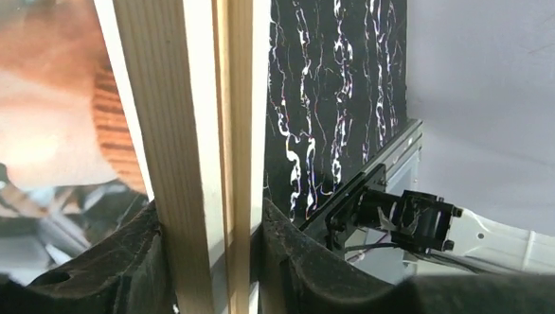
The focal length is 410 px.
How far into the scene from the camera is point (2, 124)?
22.3 cm

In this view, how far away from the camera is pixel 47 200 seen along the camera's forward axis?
0.835 ft

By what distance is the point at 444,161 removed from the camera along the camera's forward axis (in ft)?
2.953

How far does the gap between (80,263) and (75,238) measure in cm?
22.5

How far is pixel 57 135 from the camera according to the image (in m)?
0.252

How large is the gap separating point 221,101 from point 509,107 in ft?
2.676

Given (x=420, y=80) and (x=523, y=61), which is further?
(x=420, y=80)

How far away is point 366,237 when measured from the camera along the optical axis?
724 mm

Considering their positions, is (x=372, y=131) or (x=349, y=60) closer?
(x=349, y=60)

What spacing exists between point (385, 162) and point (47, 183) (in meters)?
0.619

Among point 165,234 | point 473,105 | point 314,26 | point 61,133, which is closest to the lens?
point 165,234

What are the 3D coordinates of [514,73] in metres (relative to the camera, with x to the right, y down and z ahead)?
(0.403, -0.144, 0.755)

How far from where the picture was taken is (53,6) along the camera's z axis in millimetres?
236

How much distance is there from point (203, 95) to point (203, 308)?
2.97 inches

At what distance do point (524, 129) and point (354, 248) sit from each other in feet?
1.270

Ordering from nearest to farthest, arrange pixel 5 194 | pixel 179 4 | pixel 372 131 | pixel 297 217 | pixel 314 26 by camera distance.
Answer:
1. pixel 179 4
2. pixel 5 194
3. pixel 314 26
4. pixel 297 217
5. pixel 372 131

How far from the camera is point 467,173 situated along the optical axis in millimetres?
885

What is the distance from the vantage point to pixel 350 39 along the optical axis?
0.580 m

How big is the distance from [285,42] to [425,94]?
49.0 cm

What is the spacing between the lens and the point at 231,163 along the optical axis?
105 millimetres

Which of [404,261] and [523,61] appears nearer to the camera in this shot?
[523,61]

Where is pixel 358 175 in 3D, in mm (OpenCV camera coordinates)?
(128, 29, 684)

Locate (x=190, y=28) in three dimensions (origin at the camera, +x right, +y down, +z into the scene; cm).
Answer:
(-1.5, -2.3, 7.1)
